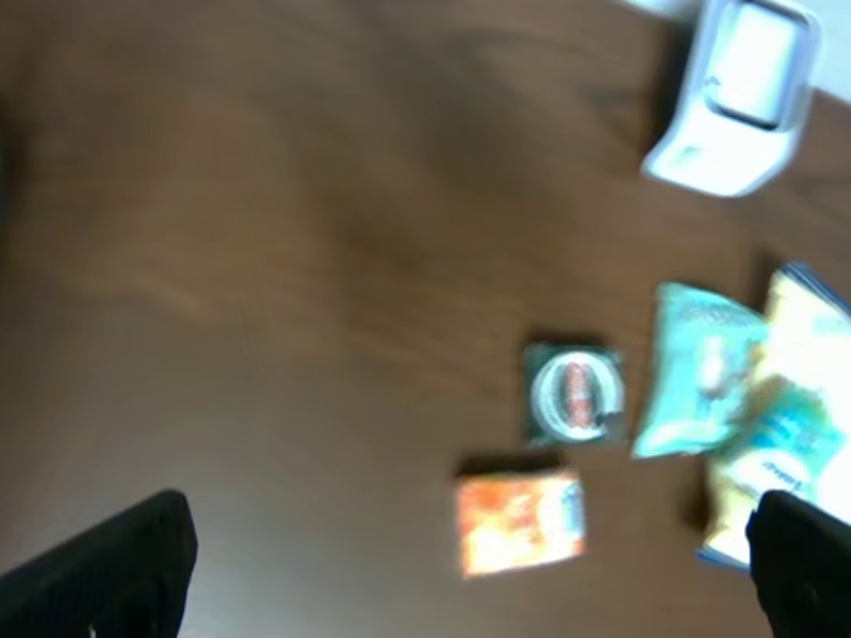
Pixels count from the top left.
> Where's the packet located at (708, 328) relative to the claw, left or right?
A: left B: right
B
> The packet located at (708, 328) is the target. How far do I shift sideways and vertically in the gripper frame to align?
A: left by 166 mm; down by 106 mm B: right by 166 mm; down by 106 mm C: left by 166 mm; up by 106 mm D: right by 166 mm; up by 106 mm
B
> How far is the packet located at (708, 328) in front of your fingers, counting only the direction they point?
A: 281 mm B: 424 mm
A
